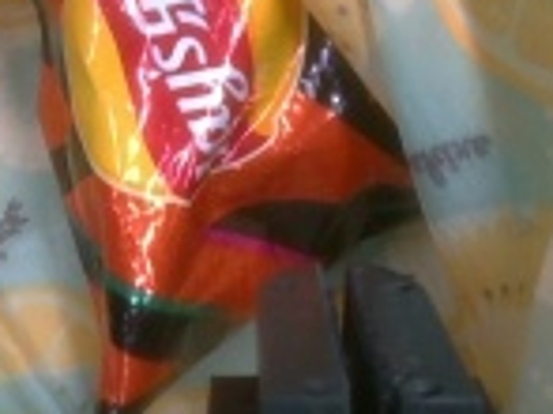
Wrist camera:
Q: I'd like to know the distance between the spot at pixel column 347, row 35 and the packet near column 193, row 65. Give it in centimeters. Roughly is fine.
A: 2 centimeters.
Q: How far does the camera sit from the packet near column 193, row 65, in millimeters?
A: 125 millimeters.
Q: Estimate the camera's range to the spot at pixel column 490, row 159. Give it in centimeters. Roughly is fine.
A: 12 centimeters.
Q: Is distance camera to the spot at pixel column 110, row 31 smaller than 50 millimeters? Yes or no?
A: No.
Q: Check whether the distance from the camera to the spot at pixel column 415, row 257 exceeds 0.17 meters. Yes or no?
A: No.
